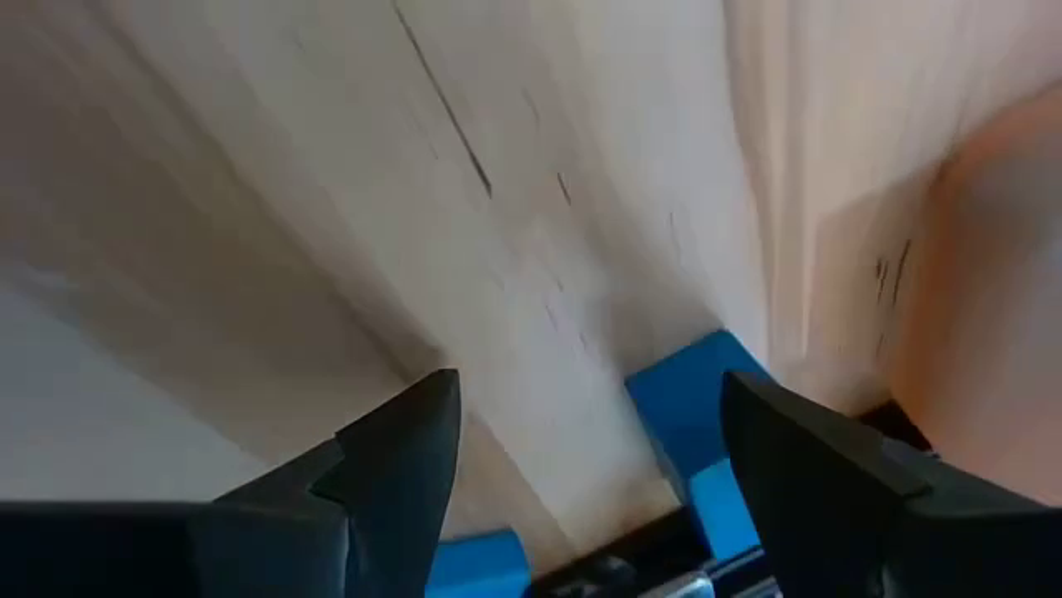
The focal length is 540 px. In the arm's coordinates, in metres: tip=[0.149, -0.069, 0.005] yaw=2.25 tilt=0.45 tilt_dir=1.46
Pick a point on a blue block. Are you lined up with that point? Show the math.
Blue block: at (694, 414)
Where the gripper would land: (567, 354)
Offset right in the image ≈ 0.026 m
Offset up in the image ≈ -0.014 m
Image right, in the arm's axes = (cos(yaw), sin(yaw)) = (cos(2.25), sin(2.25)) = (-0.628, 0.778)
Image up, in the arm's axes = (-sin(yaw), cos(yaw)) = (-0.778, -0.628)
Move = offset right × image right + offset up × image up = 0.026 × (-0.628, 0.778) + (-0.014) × (-0.778, -0.628) = (-0.005, 0.029) m
Goal = tip + move = (0.149, -0.069) + (-0.005, 0.029) = (0.144, -0.040) m
Distance to move = √((-0.005)² + 0.029²) = 0.029 m
Lined up (within 0.02 m)? 0.029 ≥ 0.02, so no
